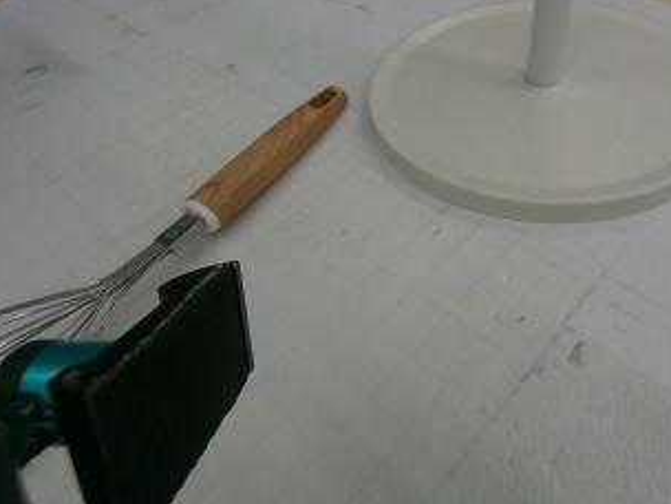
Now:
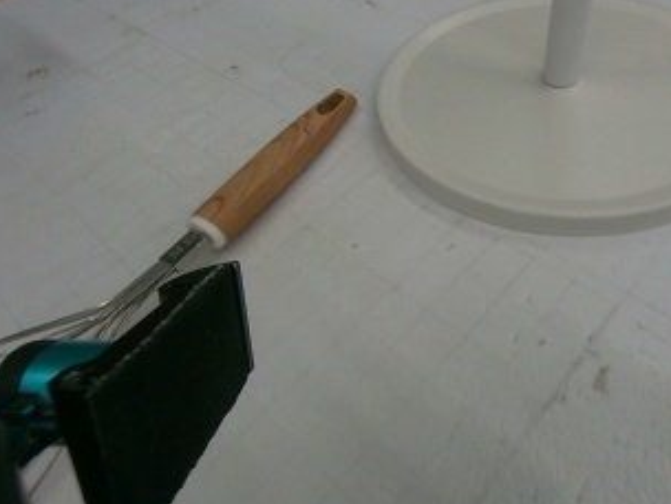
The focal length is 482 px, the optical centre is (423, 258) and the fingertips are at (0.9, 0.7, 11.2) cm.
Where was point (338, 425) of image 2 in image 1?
[325, 396]
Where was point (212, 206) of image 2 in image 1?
[207, 191]
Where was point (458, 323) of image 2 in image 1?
[441, 302]
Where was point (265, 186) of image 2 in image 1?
[259, 174]
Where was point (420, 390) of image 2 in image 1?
[404, 363]
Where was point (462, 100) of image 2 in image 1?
[449, 97]
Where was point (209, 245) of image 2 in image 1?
[203, 228]
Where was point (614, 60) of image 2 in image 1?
[594, 62]
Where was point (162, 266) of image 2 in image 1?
[157, 247]
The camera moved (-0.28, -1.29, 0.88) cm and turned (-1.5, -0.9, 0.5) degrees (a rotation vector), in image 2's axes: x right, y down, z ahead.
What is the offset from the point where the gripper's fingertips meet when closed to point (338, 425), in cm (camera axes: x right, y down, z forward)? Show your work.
In image 1: (325, 396)
Lens distortion: small
With the camera's turn undone = (325, 396) rotated by (1.5, 0.9, -0.5) degrees = (335, 383)
Parallax in y = 383 - 425 = -42 px
Pixels from centre = 383 - 258 = 125 px
Depth = (focal length × move down - pixels from centre × move ahead) / parallax = (482 × (-1.29) - 125 × 0.88) / (-42) = (-621.78 - 110) / (-42) = -731.78 / (-42) = 17.4 cm
Right of the camera = (x - centre x) × depth / focal length = (338 - 423) × 17.4 / 482 = -3.1 cm
Down from the camera = (y - centre y) × depth / focal length = (425 - 258) × 17.4 / 482 = 6.0 cm
Offset = (right, down, depth) - fingertips = (-3.1, 6.0, 17.4) - (0.9, 0.7, 11.2) = (-4.0, 5.3, 6.2) cm
Between the fingers? no
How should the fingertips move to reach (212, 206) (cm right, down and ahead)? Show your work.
In image 1: (207, 191)
Lens distortion: small
With the camera's turn undone = (207, 191) rotated by (1.5, 0.9, -0.5) degrees = (215, 180)
Parallax in y = 180 - 206 = -26 px
Pixels from centre = 180 - 258 = -78 px
Depth = (focal length × move down - pixels from centre × move ahead) / parallax = (482 × (-1.29) - (-78) × 0.88) / (-26) = (-621.78 - (-68.64)) / (-26) = -553.14 / (-26) = 21.3 cm
Right of the camera = (x - centre x) × depth / focal length = (212 - 423) × 21.3 / 482 = -9.3 cm
Down from the camera = (y - centre y) × depth / focal length = (206 - 258) × 21.3 / 482 = -2.3 cm
Offset = (right, down, depth) - fingertips = (-9.3, -2.3, 21.3) - (0.9, 0.7, 11.2) = (-10.2, -3.0, 10.1) cm
Between the fingers? no
